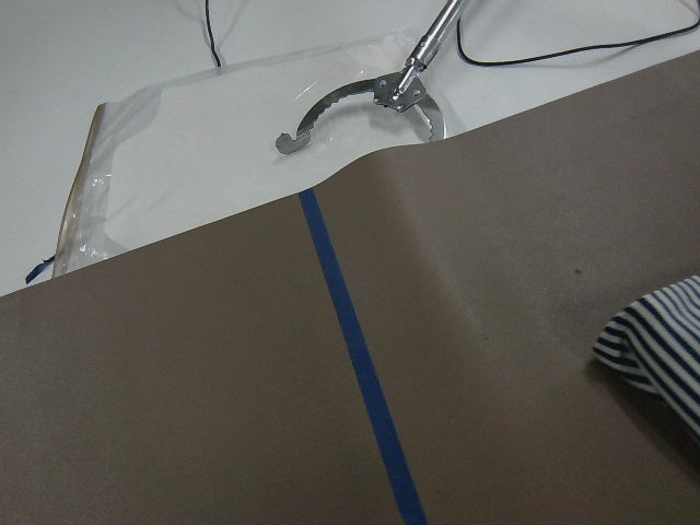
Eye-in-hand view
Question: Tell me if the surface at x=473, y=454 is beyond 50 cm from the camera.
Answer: Nope.

